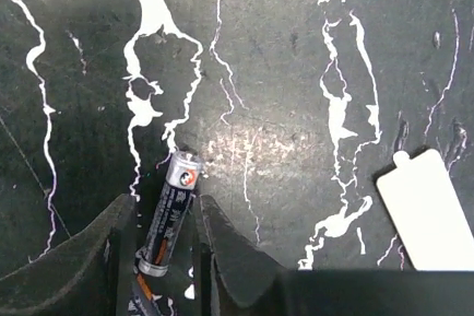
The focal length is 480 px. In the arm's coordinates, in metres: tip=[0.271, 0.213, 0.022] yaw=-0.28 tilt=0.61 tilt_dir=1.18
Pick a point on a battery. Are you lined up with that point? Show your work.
Battery: at (155, 254)
Going straight down, the gripper lands at: (161, 203)
Error right in the picture ~ -0.002 m
Error up in the picture ~ -0.018 m
Picture right, in the arm's axes = (cos(yaw), sin(yaw)) = (cos(-0.28), sin(-0.28)) = (0.961, -0.276)
Picture up, in the arm's axes = (-sin(yaw), cos(yaw)) = (0.276, 0.961)
Move = error right * picture right + error up * picture up = -0.002 * (0.961, -0.276) + (-0.018) * (0.276, 0.961) = (-0.007, -0.017) m
Target = tip + move = (0.271, 0.213) + (-0.007, -0.017) = (0.264, 0.196) m
Distance to move = sqrt((-0.007)**2 + (-0.017)**2) = 0.018 m
Lined up (within 0.02 m)? 0.018 < 0.02, so yes
